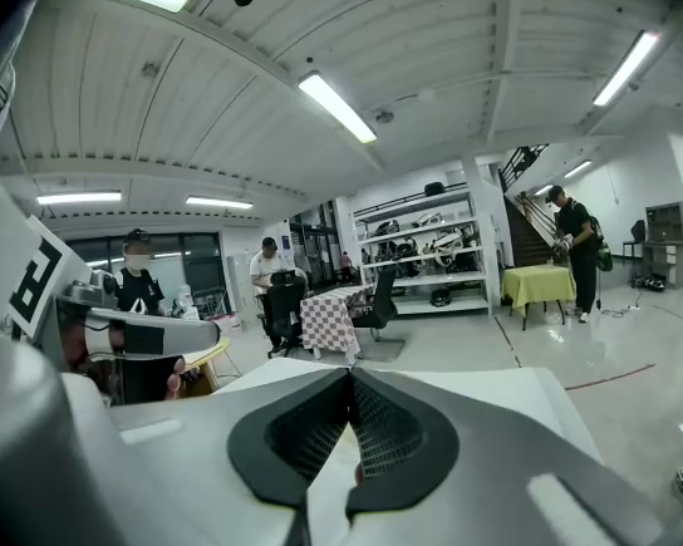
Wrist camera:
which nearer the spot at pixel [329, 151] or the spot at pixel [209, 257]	spot at pixel [329, 151]
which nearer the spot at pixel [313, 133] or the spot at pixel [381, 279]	spot at pixel [381, 279]
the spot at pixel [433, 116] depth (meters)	2.1
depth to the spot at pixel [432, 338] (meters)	2.2
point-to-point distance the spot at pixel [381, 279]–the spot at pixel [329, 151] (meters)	2.4
